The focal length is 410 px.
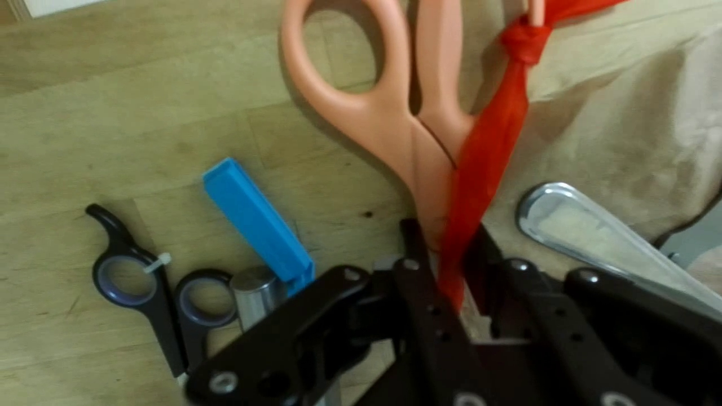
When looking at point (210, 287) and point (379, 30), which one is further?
point (210, 287)

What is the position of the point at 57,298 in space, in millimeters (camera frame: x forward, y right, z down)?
(185, -137, 42)

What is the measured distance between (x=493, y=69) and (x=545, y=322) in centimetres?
9.1

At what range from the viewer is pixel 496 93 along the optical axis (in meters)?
0.145

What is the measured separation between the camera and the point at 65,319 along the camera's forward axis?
0.621ft

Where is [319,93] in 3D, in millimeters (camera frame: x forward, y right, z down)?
(144, -16, -39)

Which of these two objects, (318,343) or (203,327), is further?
(203,327)

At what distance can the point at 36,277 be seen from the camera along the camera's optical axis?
181mm

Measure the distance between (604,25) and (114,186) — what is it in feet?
0.623

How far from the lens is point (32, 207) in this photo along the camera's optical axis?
0.168 meters

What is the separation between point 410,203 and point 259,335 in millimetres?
89

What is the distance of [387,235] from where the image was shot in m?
0.173

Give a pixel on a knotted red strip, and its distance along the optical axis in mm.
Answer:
(496,135), 143 mm

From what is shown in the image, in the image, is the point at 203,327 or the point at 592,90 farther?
the point at 203,327

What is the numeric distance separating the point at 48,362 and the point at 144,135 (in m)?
0.130

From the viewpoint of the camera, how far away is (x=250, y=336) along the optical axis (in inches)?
3.73

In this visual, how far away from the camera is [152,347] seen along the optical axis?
19.6cm

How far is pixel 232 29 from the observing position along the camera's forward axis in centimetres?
14.2
